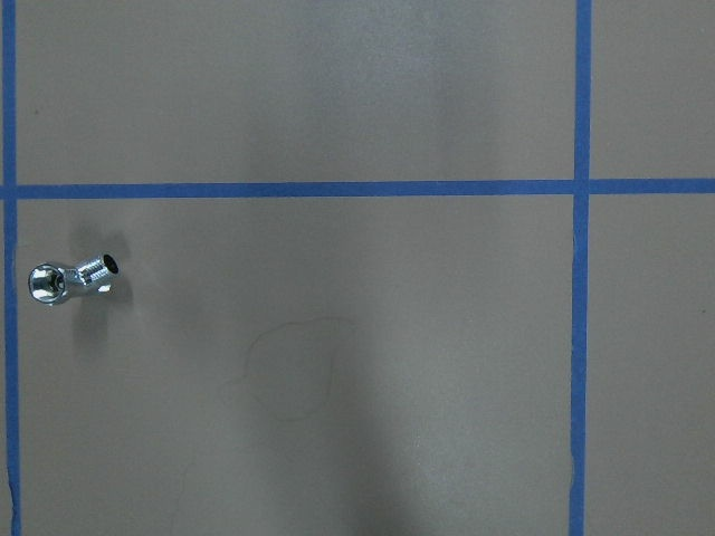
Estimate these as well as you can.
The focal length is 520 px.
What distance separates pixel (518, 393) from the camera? Roughly 357 mm.
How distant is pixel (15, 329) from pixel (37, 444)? Roughly 86 mm.
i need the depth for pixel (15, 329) Roughly 376 mm.
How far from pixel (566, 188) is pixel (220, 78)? Roughly 251 mm.
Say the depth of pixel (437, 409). Roughly 360 mm.
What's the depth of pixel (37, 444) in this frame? Roughly 377 mm.
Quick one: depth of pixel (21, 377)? Roughly 377 mm.
